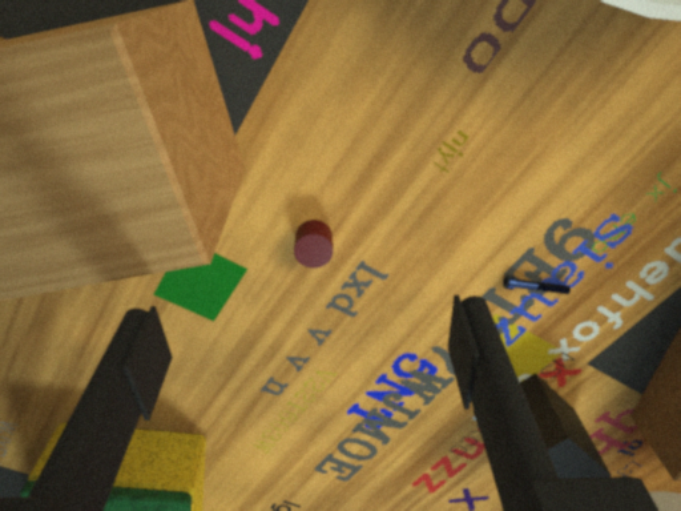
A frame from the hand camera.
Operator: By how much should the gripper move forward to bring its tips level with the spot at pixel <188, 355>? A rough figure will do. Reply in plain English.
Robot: Close to 69 mm.
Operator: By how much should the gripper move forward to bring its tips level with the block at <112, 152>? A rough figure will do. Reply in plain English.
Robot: Close to 9 mm.
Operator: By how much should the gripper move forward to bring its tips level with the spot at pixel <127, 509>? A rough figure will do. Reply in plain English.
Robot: Close to 27 mm.
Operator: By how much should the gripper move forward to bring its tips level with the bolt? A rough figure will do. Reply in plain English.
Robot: Close to 68 mm.
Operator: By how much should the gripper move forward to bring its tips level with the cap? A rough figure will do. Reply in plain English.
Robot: Close to 61 mm.
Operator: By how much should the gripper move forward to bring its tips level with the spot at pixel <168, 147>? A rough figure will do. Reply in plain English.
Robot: Close to 12 mm.
